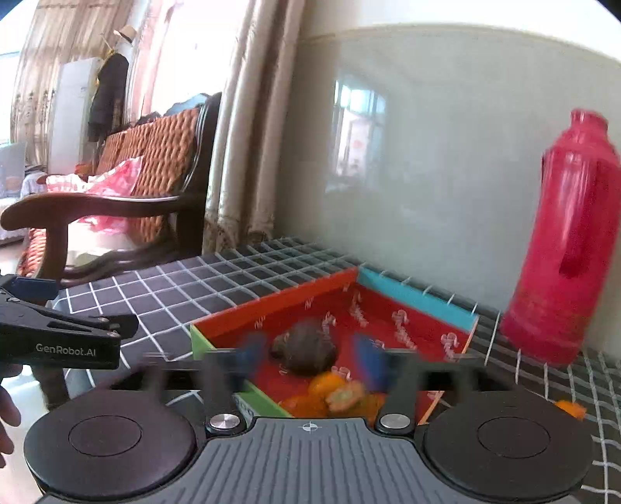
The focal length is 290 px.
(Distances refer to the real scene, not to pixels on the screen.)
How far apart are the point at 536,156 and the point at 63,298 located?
0.755 m

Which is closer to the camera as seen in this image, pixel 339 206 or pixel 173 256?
pixel 339 206

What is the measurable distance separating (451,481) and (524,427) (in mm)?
24

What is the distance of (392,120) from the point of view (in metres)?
0.525

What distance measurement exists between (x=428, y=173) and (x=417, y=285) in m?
0.214

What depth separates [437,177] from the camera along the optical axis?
49.3 centimetres

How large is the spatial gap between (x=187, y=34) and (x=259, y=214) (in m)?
1.409

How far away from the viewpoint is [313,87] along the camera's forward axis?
63.0cm

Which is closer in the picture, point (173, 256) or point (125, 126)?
point (173, 256)

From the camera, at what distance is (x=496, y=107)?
1.267ft

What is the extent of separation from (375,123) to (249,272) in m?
0.401

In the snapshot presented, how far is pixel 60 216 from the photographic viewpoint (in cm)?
46.0

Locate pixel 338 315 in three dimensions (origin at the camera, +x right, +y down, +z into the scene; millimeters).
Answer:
(37, 59, 355)

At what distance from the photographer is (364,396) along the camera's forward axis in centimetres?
16.5

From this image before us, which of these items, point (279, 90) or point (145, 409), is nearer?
point (145, 409)

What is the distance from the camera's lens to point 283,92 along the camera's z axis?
59.5cm

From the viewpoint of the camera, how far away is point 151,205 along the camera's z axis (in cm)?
64.3

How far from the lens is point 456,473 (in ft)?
0.122

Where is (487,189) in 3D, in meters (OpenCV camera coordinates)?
(0.318, -0.140, 0.435)

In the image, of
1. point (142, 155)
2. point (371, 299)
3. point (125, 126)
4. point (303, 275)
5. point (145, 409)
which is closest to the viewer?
point (145, 409)

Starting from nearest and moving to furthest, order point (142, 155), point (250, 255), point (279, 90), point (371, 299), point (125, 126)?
point (371, 299), point (250, 255), point (279, 90), point (142, 155), point (125, 126)

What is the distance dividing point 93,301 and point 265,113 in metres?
0.542

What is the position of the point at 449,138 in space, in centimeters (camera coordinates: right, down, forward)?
(26.3, -24.1, 46.1)
